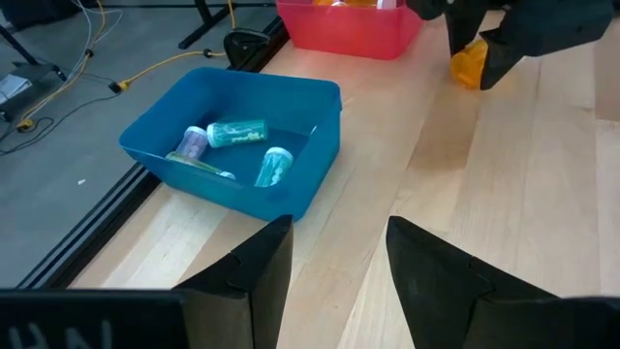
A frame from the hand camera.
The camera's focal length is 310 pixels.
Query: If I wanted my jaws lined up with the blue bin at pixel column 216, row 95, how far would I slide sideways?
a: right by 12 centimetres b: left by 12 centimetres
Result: b
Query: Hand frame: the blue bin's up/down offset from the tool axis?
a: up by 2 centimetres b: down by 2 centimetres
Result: a
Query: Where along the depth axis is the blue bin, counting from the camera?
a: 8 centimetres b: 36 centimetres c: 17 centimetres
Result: b
